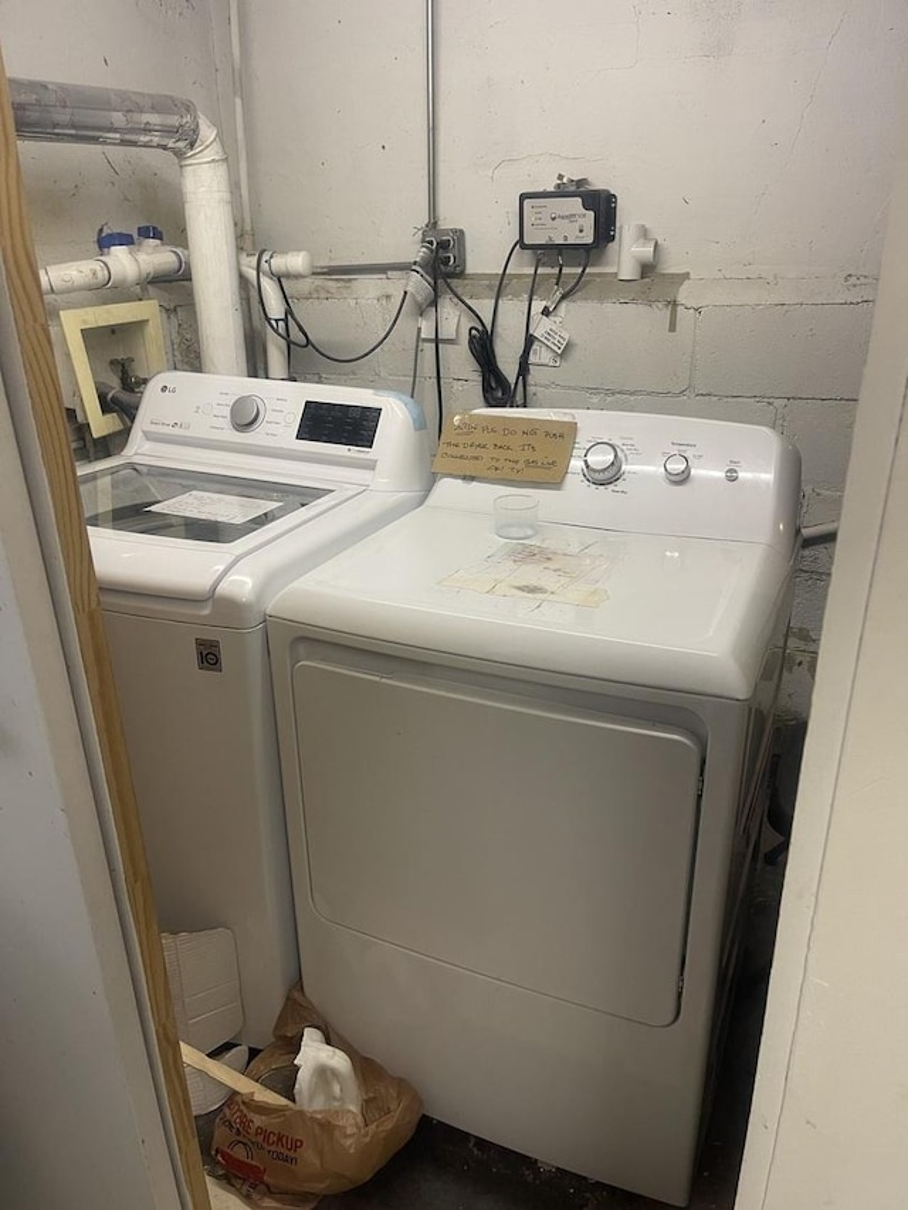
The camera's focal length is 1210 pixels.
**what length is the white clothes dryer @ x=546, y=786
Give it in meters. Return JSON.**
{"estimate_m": 1.07}

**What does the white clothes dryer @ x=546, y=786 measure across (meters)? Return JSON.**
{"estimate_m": 0.71}

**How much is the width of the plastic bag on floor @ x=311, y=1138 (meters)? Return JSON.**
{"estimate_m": 0.30}

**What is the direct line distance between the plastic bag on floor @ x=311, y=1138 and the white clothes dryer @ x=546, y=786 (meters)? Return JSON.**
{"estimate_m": 0.68}

